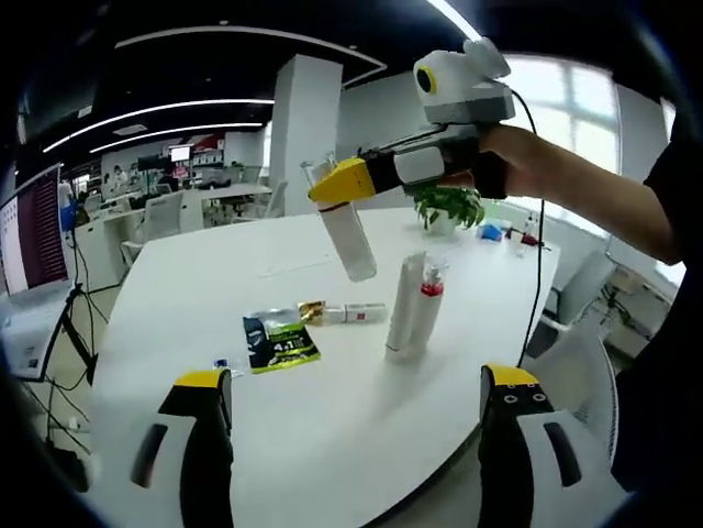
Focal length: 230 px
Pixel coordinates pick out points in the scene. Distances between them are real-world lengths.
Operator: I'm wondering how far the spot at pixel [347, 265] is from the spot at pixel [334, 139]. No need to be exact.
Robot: around 3.3 meters
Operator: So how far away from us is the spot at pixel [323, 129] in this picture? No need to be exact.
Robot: around 2.8 meters
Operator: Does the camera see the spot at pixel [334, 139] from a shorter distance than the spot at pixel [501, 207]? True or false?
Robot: false
